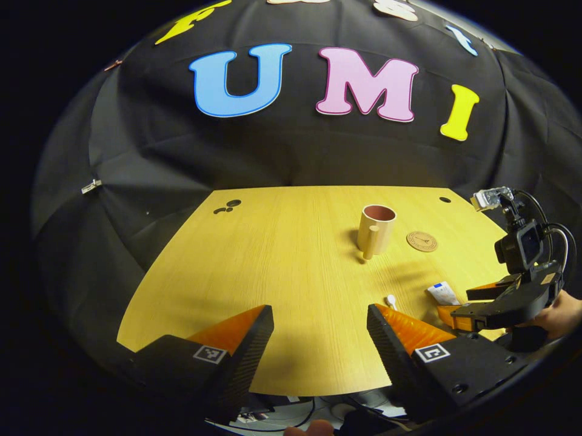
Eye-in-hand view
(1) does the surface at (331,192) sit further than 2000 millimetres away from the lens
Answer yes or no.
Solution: no
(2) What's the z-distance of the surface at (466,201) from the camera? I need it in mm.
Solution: Close to 613 millimetres.
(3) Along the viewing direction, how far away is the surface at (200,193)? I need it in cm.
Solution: It's roughly 72.6 centimetres from the lens.
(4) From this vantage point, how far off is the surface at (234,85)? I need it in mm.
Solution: Around 462 millimetres.
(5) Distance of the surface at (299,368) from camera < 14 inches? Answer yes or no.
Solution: yes
